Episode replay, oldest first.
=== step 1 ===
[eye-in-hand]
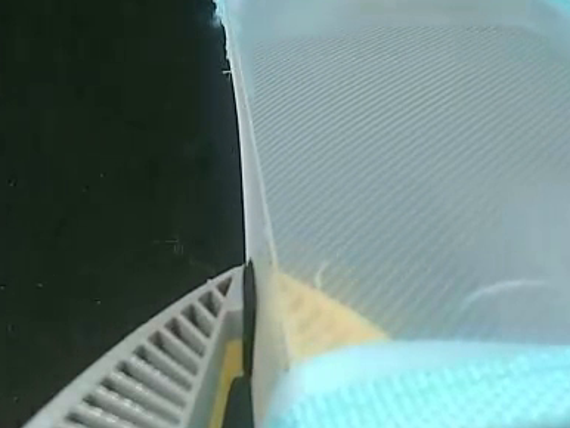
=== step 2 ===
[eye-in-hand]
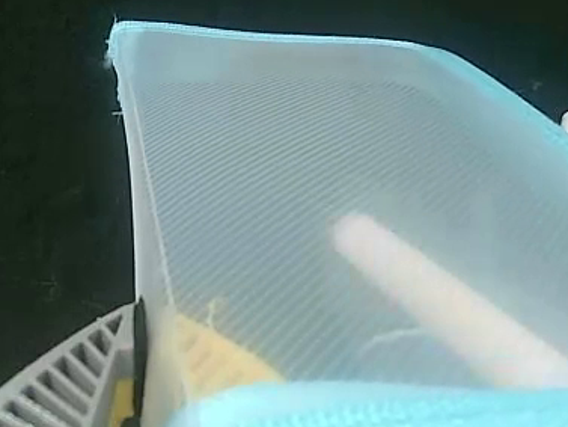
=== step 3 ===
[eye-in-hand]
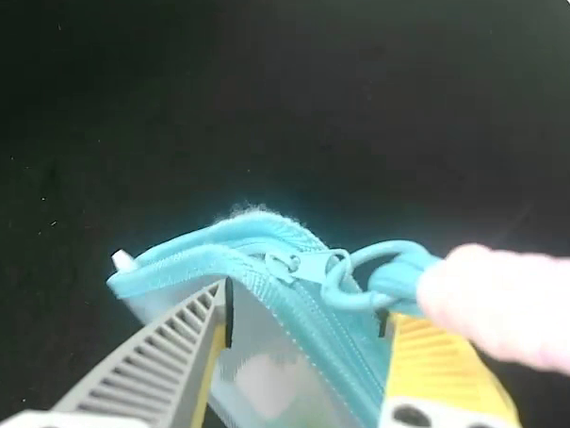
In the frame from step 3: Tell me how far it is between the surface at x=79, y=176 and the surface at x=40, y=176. Approximately 24mm
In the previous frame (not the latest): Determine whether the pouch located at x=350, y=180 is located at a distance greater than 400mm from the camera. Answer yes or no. No
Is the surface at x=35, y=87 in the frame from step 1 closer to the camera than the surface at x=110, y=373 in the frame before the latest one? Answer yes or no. No
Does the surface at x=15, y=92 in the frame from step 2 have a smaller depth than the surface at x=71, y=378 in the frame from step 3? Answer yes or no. No
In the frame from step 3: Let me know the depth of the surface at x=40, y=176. Approximately 266mm
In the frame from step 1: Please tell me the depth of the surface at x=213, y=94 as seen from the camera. Approximately 286mm
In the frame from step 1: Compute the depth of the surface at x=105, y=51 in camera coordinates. Approximately 295mm
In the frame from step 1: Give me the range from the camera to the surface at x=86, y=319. Approximately 275mm
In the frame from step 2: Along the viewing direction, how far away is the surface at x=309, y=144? Approximately 262mm
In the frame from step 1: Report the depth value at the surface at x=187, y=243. Approximately 279mm
